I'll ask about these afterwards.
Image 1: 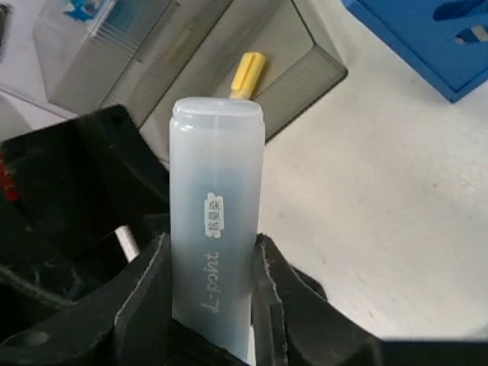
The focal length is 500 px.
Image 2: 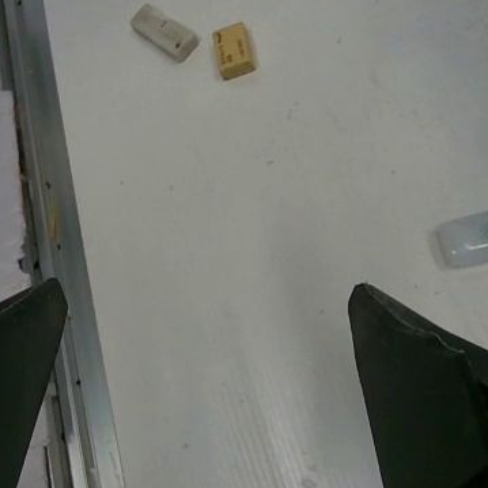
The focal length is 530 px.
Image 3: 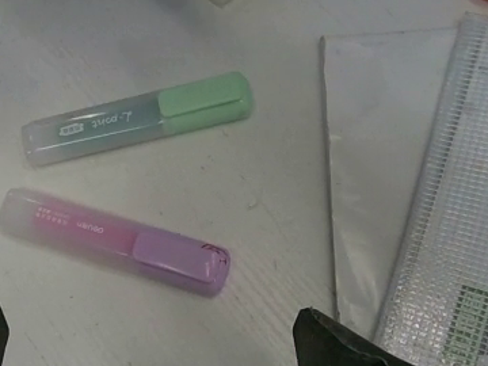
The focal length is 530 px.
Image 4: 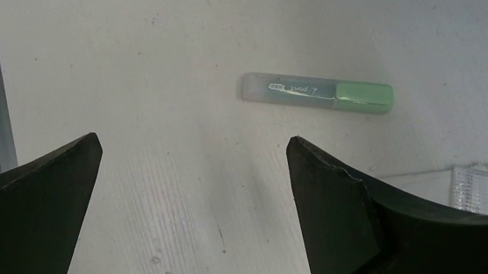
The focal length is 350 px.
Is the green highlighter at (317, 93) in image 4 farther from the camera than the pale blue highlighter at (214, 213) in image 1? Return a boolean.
True
